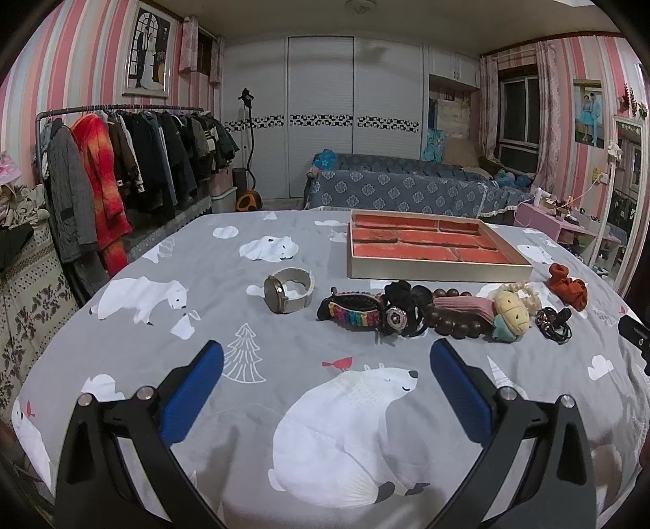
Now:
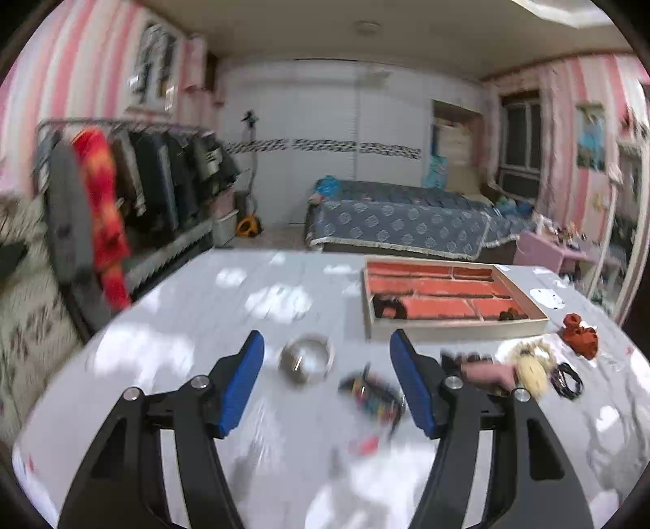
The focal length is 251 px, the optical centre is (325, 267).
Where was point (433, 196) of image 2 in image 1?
[431, 168]
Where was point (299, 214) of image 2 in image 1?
[298, 188]
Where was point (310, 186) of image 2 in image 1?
[308, 161]
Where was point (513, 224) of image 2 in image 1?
[510, 194]
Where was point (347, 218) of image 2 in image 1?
[343, 187]
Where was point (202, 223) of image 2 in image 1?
[202, 200]
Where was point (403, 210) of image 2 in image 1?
[399, 179]
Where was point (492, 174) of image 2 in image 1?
[491, 148]
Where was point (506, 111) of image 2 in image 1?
[504, 86]
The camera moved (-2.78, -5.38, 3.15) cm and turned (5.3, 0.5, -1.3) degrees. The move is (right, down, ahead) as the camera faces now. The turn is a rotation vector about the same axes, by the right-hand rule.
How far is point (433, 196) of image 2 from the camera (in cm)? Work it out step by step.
In image 1: (431, 168)
Lens distortion: too large to triangulate
Depth ≈ 299.5 cm
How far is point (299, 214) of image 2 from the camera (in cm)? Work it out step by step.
In image 1: (298, 188)
Lens distortion: small
With the camera's turn undone = (298, 188) rotated by (-5.3, -0.5, 1.3) degrees = (298, 212)
Disparity in y = 212 − 214 = -2 px, too small to triangulate
Depth ≈ 360.5 cm
